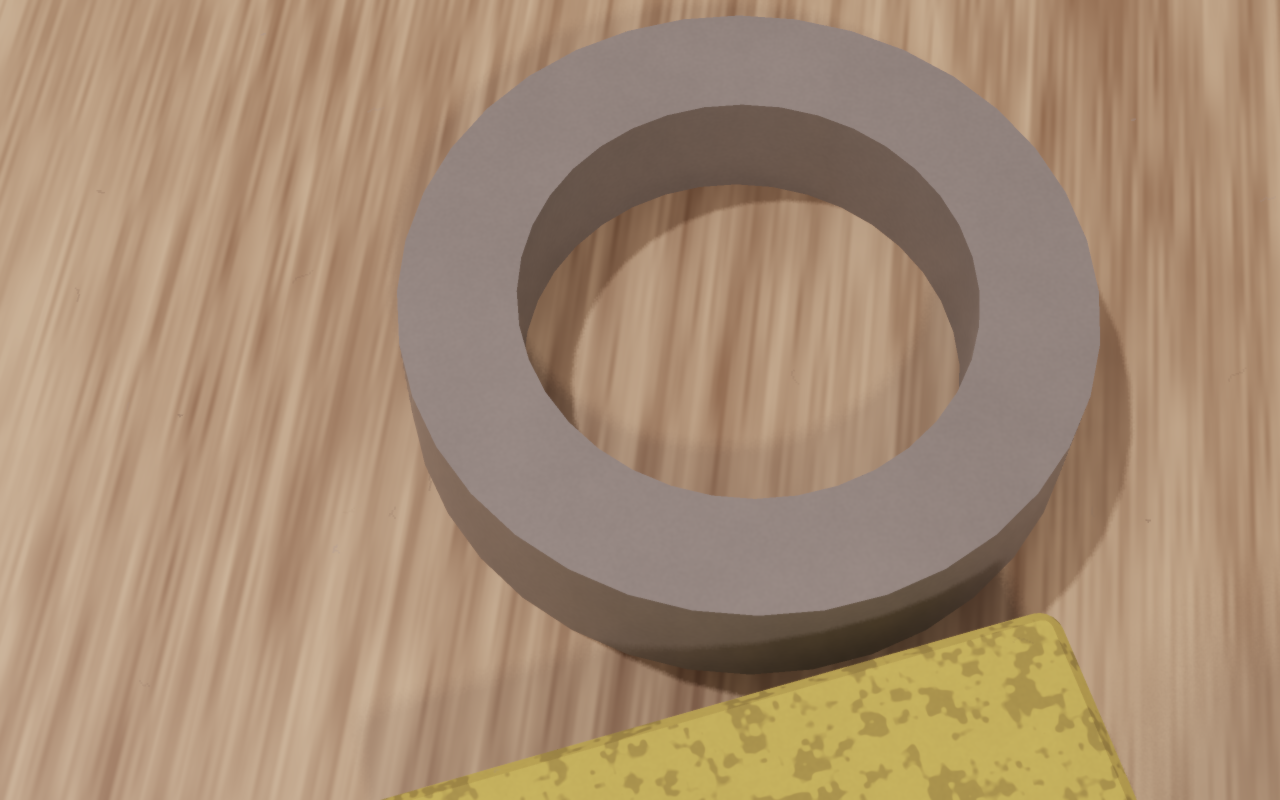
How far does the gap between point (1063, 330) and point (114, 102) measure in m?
0.180

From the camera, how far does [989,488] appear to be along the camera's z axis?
0.326 metres

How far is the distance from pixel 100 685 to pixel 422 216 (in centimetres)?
9.3

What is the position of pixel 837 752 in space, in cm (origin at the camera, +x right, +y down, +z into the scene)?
(2.8, 5.0, 29.9)

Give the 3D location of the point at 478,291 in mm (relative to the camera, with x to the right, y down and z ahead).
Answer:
(-26, -18, 343)

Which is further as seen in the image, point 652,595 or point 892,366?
point 892,366

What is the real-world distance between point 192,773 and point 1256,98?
0.749ft

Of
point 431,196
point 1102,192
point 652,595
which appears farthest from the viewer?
point 1102,192

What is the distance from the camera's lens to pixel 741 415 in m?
0.359

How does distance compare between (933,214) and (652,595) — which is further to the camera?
(933,214)

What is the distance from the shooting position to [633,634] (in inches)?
12.99

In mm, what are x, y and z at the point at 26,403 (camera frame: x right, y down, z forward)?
(-106, 1, 360)

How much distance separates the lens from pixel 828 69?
0.365 meters

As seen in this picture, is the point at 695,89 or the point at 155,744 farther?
the point at 695,89

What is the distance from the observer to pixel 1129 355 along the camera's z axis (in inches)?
14.39

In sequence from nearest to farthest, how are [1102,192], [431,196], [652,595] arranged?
[652,595] → [431,196] → [1102,192]

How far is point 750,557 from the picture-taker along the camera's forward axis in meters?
0.320

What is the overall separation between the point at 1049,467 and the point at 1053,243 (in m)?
0.042

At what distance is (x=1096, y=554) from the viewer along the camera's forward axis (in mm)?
347

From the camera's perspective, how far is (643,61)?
1.201 ft

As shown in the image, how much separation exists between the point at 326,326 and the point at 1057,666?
14.2 cm

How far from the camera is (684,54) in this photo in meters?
0.367
